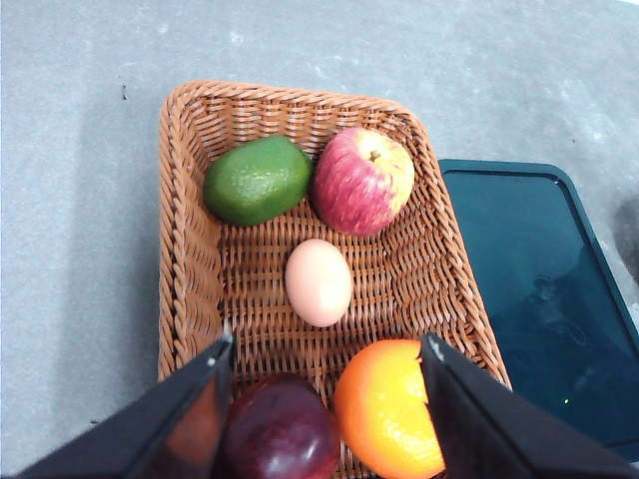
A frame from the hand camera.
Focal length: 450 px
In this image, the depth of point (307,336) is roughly 12in.
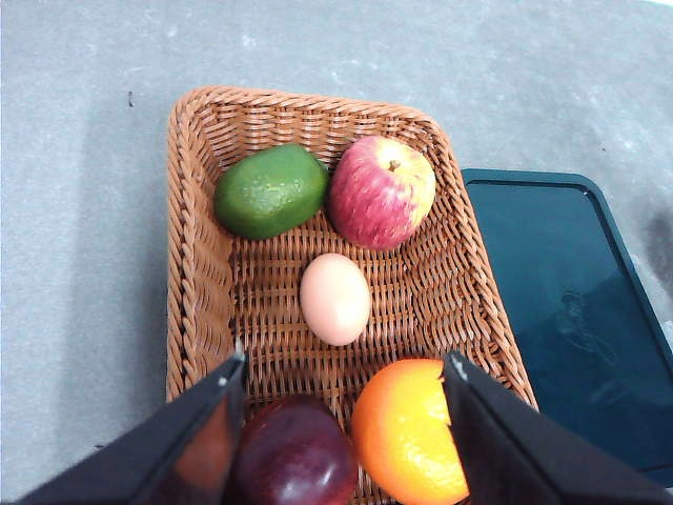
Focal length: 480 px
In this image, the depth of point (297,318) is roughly 12in.
